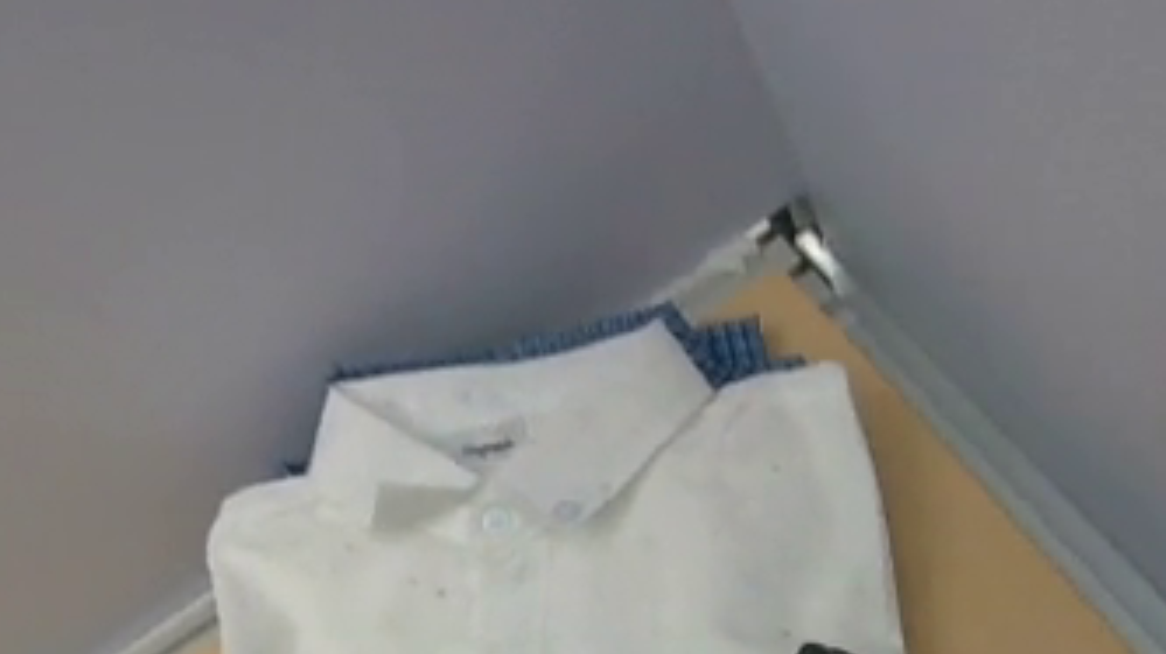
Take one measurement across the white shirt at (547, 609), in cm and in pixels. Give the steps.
Actual size ≈ 26.8 cm
Endpoints: (222, 629), (890, 588)
Size in the image = √((890 - 222)² + (629 - 588)²) = 669 px
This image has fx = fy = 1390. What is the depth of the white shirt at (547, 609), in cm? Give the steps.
Distance = focal length · actual size / size in the image = 1390 · 26.8 / 669 = 55.7 cm
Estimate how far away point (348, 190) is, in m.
0.547
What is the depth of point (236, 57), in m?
0.491
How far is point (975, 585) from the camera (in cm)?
52.1
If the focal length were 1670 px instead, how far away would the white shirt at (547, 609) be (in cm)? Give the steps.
Distance = focal length · actual size / size in the image = 1670 · 26.8 / 669 = 66.9 cm
